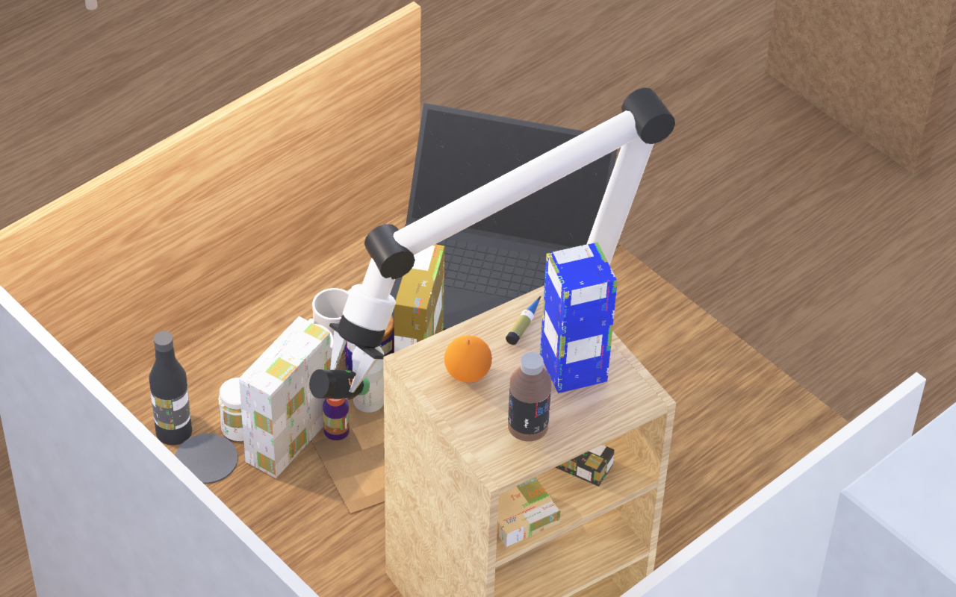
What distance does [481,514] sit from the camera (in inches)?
122.92

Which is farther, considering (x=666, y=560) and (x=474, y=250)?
(x=474, y=250)

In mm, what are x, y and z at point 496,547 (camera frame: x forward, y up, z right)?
(3160, -345, 25)

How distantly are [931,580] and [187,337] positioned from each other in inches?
81.27

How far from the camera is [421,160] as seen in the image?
408.0cm

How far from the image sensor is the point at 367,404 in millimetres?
3798

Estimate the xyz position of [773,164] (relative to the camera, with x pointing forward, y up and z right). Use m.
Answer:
(5.209, 0.306, 0.674)

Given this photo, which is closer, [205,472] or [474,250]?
[205,472]

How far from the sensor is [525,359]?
3.041 metres

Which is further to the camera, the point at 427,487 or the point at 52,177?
the point at 52,177

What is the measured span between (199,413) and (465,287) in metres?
0.527

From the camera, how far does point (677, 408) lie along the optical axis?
3.839 m

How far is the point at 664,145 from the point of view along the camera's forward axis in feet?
17.199

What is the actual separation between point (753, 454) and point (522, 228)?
0.613 m

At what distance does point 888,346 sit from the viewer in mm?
4837

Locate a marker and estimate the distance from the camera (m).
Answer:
[522, 323], 3.245 m

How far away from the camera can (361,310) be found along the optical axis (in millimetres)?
3458

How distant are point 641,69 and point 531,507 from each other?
2.381m
